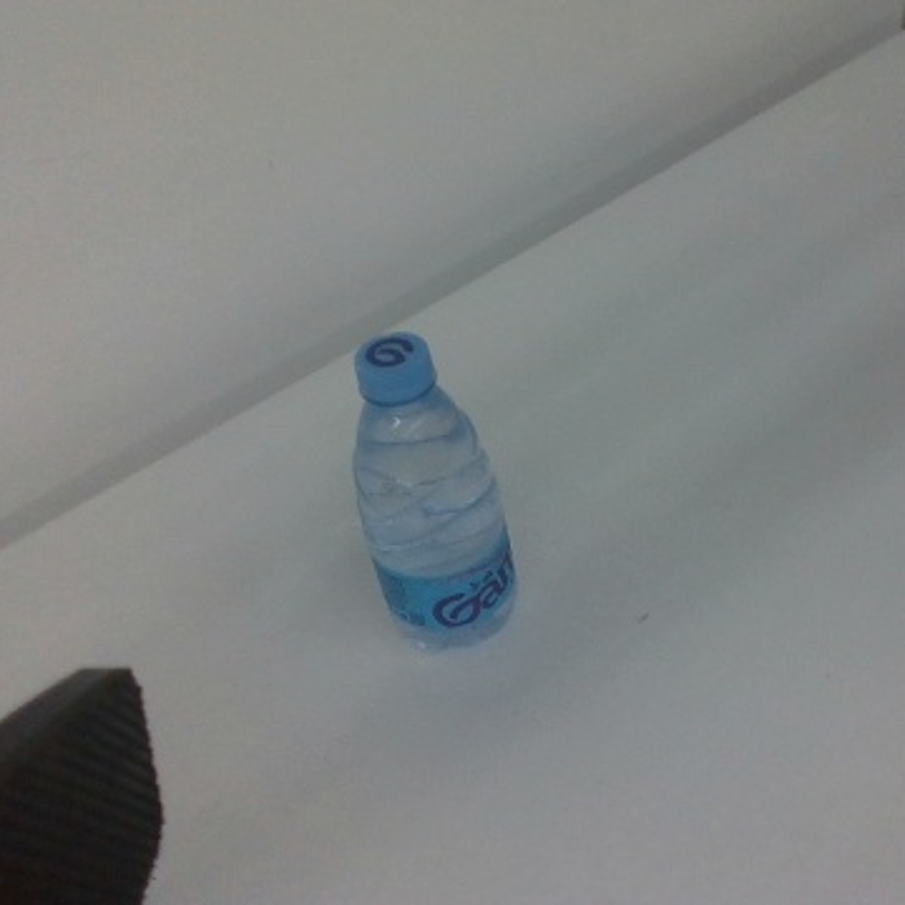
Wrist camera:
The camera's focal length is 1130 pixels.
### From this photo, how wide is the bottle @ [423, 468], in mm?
My estimate is 59 mm.

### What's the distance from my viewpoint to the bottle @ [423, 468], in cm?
47.9 cm.

